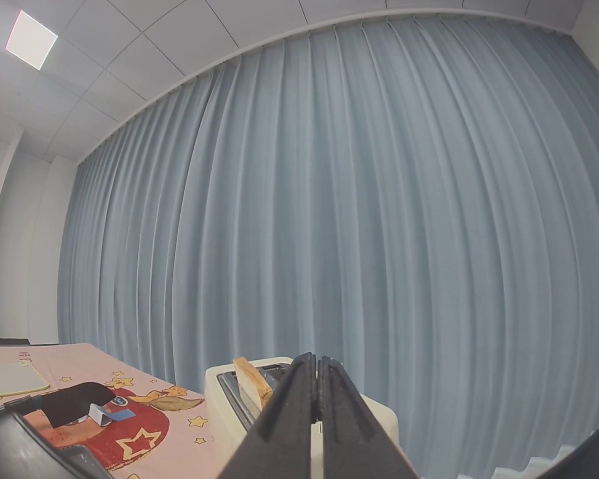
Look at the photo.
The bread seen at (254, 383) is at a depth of 6.5 inches.
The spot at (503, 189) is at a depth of 27.8 inches.
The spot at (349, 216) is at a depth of 36.0 inches.
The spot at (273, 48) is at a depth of 54.7 inches.
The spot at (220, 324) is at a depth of 41.3 inches.
